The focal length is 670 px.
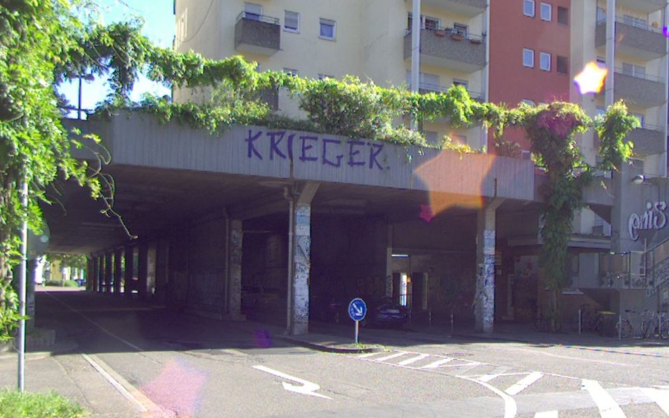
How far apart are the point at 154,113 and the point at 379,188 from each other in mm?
8773

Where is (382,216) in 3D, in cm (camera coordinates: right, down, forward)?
(234, 34, 3237)

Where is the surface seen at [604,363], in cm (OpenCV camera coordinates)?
(573, 315, 1381)

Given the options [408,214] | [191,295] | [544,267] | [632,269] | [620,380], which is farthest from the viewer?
[191,295]

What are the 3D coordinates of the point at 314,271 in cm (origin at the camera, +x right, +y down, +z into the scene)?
(-112, 355, 3888)

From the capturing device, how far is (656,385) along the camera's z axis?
1042cm

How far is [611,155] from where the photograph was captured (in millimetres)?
26571

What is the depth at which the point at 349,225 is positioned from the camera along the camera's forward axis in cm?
3545

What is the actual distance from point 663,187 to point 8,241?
26367mm

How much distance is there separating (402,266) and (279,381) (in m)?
30.2

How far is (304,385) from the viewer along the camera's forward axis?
10.3 metres

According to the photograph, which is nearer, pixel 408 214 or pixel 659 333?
pixel 659 333

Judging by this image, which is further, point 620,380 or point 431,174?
point 431,174

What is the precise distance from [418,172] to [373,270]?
10867 millimetres

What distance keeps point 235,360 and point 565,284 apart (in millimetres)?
21442

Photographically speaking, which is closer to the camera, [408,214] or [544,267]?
[544,267]

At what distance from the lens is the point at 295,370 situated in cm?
1229

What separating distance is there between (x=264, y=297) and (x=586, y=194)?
21.1 meters

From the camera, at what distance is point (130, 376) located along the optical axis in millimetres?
11402

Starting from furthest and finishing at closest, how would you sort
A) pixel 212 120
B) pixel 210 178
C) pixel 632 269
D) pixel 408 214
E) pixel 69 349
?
pixel 408 214 → pixel 632 269 → pixel 210 178 → pixel 212 120 → pixel 69 349

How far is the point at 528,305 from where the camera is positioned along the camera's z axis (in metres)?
30.2

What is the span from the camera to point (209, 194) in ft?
89.0

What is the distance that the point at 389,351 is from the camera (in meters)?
16.3
